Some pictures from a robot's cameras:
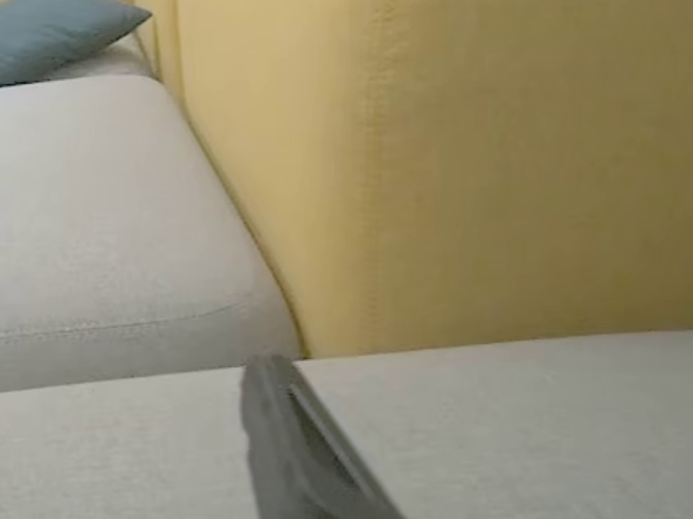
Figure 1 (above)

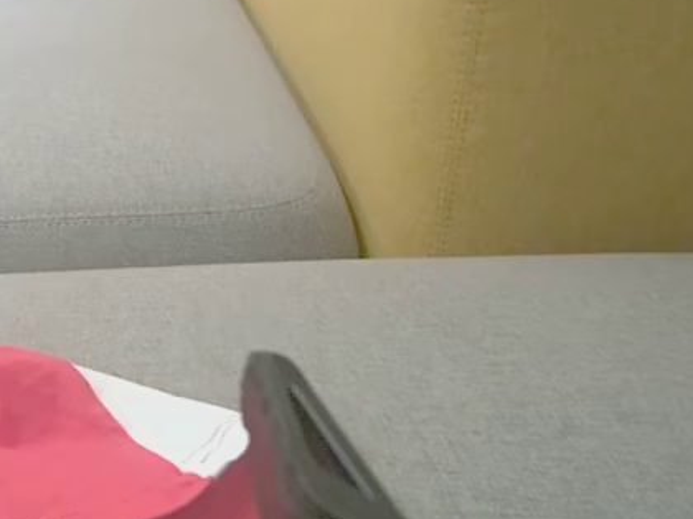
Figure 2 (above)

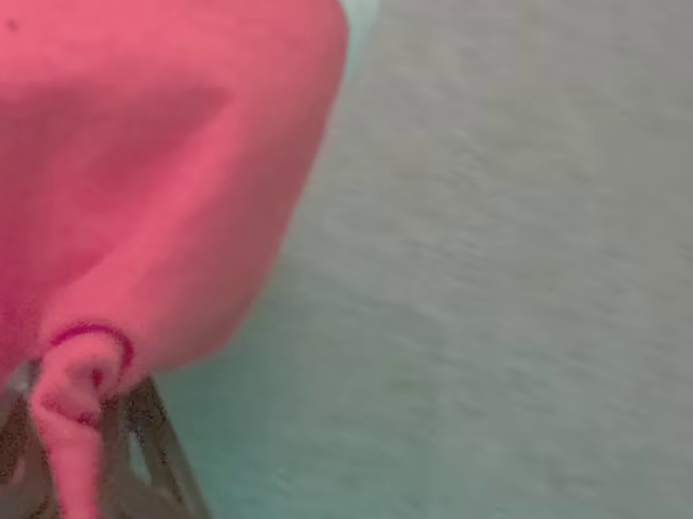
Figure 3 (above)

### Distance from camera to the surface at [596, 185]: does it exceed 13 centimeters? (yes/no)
Yes

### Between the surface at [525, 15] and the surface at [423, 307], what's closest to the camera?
The surface at [423, 307]

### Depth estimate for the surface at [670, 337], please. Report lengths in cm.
17.6 centimeters

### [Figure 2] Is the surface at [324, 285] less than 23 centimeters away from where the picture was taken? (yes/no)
No

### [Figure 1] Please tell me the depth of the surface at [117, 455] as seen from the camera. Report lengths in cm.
38.2 centimeters

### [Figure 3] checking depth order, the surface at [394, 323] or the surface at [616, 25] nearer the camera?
The surface at [394, 323]

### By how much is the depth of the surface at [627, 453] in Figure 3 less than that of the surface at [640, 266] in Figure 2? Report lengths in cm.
34.4 centimeters

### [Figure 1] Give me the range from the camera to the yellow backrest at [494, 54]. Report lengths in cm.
56.1 centimeters

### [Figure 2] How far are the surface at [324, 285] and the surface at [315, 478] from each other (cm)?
34.7 centimeters

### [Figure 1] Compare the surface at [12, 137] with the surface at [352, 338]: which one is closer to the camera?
The surface at [352, 338]

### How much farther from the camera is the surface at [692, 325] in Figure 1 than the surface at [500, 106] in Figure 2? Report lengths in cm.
11.4 centimeters

